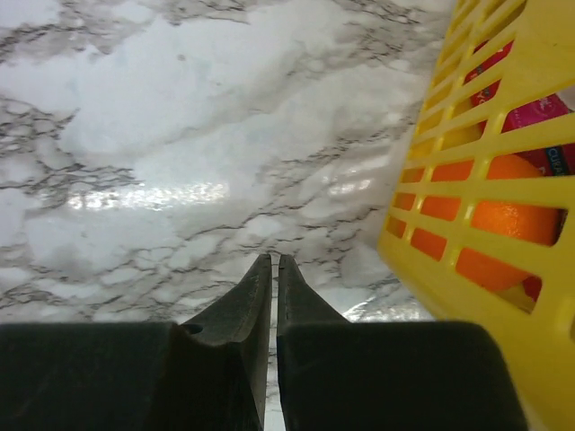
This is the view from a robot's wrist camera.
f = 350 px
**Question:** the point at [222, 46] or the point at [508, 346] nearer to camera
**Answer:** the point at [508, 346]

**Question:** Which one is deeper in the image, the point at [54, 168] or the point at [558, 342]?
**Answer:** the point at [54, 168]

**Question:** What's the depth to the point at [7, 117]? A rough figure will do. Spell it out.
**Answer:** two hundred fifteen millimetres

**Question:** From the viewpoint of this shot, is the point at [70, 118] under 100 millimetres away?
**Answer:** no

